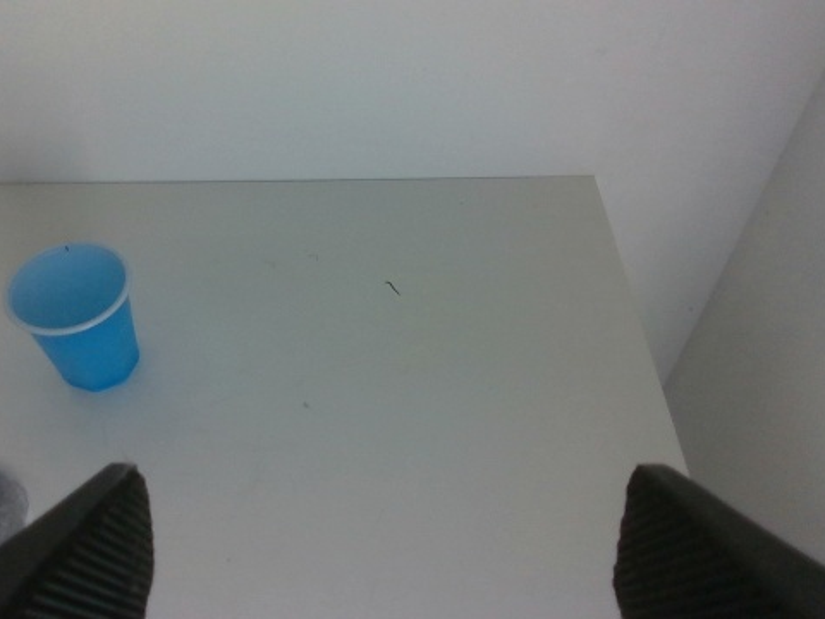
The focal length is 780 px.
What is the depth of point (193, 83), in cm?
57.5
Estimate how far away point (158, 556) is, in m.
0.442
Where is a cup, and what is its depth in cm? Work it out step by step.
Position in the image: (69, 284)
Edges: (61, 246), (81, 388)
Apparent span = √((81 − 61)² + (388 − 246)²) = 143 px
Actual span ≈ 9.1 cm
Distance from the camera = focal length × actual span ÷ apparent span = 780 × 9.1 ÷ 143 = 49.6 cm
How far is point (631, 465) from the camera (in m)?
0.476
